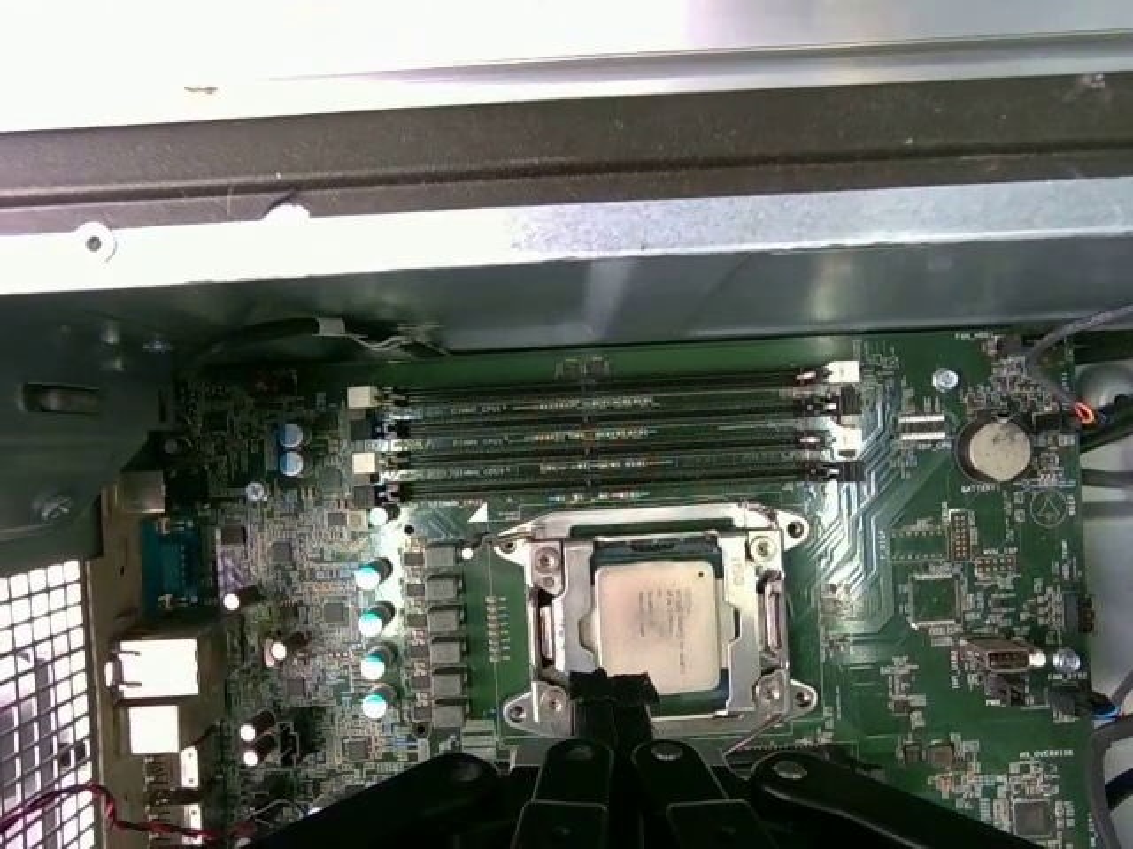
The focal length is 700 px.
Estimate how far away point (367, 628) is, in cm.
22.2
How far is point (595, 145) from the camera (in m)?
0.080
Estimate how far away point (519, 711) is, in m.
0.230
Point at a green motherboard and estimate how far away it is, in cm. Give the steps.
Location: (898, 467)
Edges: (149, 581), (1083, 589)
Span in the image = sqrt((1083 - 149)^2 + (589 - 581)^2) = 934 px
Physical span: about 30.4 cm
Distance from the camera = focal length * physical span / span in the image = 700 * 30.4 / 934 = 22.8 cm
